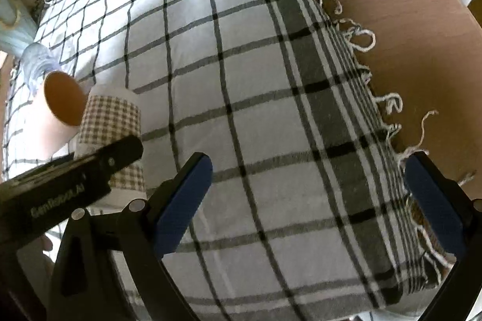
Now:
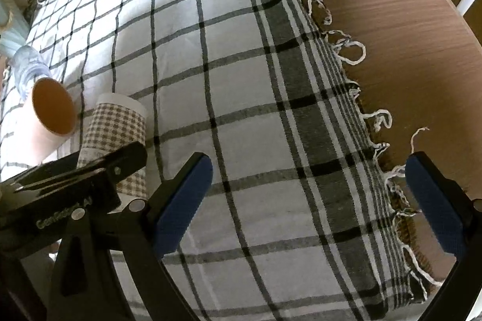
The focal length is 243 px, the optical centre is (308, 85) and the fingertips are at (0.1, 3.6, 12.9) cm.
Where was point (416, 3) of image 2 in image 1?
out of view
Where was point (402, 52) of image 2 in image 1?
[409, 40]
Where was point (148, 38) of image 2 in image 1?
[161, 30]
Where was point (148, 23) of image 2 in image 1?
[160, 16]
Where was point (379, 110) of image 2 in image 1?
[390, 94]
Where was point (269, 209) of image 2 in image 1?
[284, 192]
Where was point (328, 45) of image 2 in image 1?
[340, 33]
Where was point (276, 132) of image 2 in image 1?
[291, 117]
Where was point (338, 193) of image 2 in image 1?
[352, 175]
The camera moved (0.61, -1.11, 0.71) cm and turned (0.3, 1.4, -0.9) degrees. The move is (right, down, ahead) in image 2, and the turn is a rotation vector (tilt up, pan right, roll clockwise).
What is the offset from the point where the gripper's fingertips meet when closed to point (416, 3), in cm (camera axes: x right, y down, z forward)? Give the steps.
Match in image 1: out of view, so can't triangulate
Depth ≈ 25.3 cm
Right of the camera ≈ 12.7 cm
Down from the camera ≈ -9.6 cm
Offset = (right, down, depth) - fingertips = (12.7, -9.6, 25.3) - (0.1, 3.6, 12.9) = (12.6, -13.2, 12.4) cm
Between the fingers? no
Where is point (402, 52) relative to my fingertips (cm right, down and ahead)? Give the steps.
Match in image 1: (409, 40)
Lens distortion: small
Corrected for the turn = (409, 40) rotated by (-0.3, -1.4, 0.9) degrees = (403, 43)
Shift in y = 43 - 52 = -9 px, too small to triangulate
Depth ≈ 22.4 cm
Right of the camera ≈ 9.2 cm
Down from the camera ≈ -3.2 cm
Offset = (right, down, depth) - fingertips = (9.2, -3.2, 22.4) - (0.1, 3.6, 12.9) = (9.1, -6.8, 9.5) cm
Between the fingers? no
